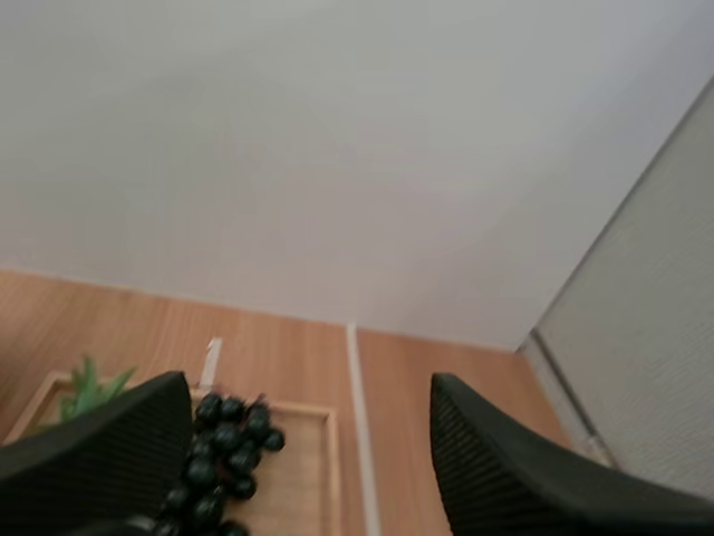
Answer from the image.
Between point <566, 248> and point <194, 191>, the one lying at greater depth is point <566, 248>.
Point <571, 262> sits 22 inches from the camera.
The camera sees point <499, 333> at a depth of 24 inches.
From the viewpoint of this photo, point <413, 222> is 19 inches away.
